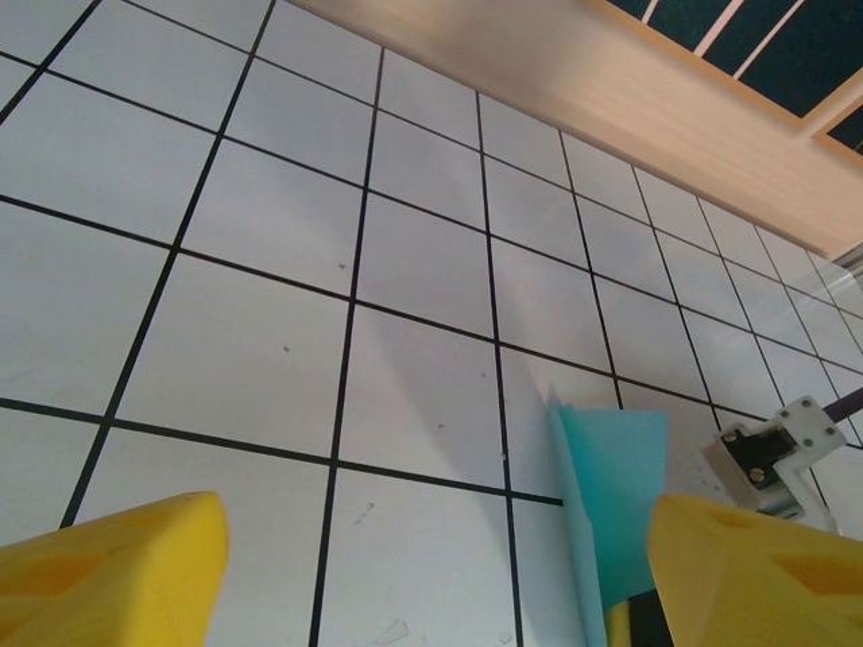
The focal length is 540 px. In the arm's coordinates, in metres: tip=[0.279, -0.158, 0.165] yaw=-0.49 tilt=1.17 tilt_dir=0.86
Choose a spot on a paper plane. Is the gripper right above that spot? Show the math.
Paper plane: at (614, 479)
Where the gripper would land: (247, 631)
Gap right in the image ≈ 0.187 m
Gap up in the image ≈ 0.086 m
Image right, in the arm's axes = (cos(yaw), sin(yaw)) = (cos(-0.49), sin(-0.49)) = (0.882, -0.471)
Image up, in the arm's axes = (-sin(yaw), cos(yaw)) = (0.471, 0.882)
Move = gap right · image right + gap up · image up = 0.187 · (0.882, -0.471) + 0.086 · (0.471, 0.882) = (0.205, -0.012) m
Target = tip + move = (0.279, -0.158) + (0.205, -0.012) = (0.484, -0.170) m
Length of the move = √(0.205² + (-0.012)²) = 0.205 m
Lined up (within 0.02 m)? 0.205 ≥ 0.02, so no
